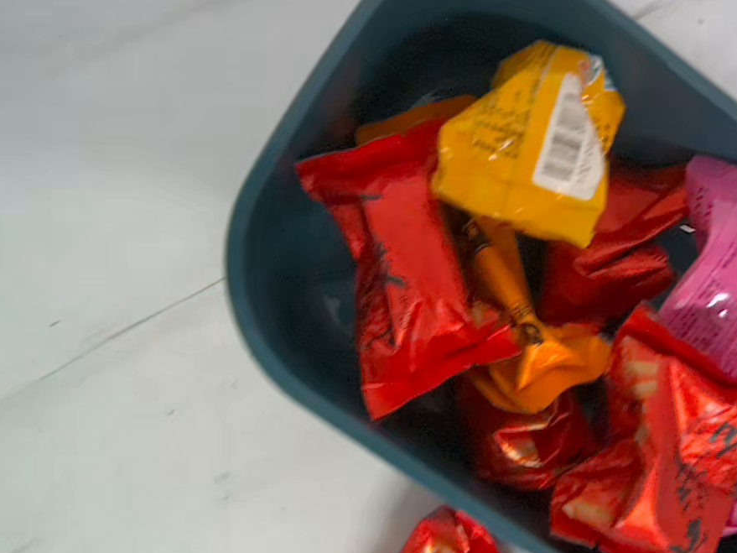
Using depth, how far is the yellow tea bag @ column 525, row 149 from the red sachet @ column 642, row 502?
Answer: About 10.4cm.
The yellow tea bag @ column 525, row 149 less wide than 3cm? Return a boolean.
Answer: False
